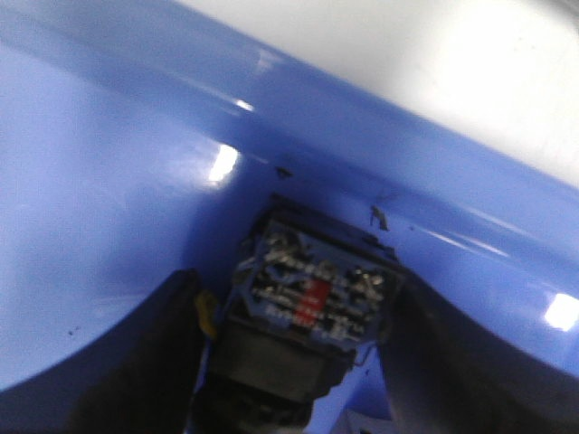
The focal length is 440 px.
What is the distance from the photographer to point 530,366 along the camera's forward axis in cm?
7.5

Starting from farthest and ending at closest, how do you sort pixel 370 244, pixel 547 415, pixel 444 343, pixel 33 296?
1. pixel 33 296
2. pixel 370 244
3. pixel 444 343
4. pixel 547 415

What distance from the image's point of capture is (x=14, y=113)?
0.12 meters

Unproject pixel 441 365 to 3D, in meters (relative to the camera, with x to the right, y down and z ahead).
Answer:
(0.029, 0.032, 0.085)

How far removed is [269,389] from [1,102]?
0.10 m

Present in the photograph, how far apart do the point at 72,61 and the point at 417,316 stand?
104 millimetres

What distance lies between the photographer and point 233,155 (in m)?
0.12

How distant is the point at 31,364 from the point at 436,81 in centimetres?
14.8

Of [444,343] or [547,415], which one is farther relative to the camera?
[444,343]

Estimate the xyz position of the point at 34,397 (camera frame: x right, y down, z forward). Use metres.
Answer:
(-0.037, 0.029, 0.064)

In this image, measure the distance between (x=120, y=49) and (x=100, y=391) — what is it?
2.72 inches

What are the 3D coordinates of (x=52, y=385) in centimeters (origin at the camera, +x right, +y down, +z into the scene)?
(-3.6, 2.9, 6.8)

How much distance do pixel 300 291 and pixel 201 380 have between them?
0.147 ft

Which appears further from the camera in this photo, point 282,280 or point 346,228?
point 346,228

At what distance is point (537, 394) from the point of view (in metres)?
0.07

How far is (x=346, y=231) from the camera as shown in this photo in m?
0.11

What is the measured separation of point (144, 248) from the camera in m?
0.13

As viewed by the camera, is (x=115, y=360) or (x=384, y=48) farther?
(x=384, y=48)

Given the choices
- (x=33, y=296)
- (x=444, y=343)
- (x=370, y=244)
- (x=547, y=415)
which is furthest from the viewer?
(x=33, y=296)

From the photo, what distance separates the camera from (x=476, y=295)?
0.14 m

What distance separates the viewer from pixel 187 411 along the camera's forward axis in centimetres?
11.0

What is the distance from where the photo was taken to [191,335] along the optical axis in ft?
0.36

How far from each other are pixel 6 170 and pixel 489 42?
0.458 ft
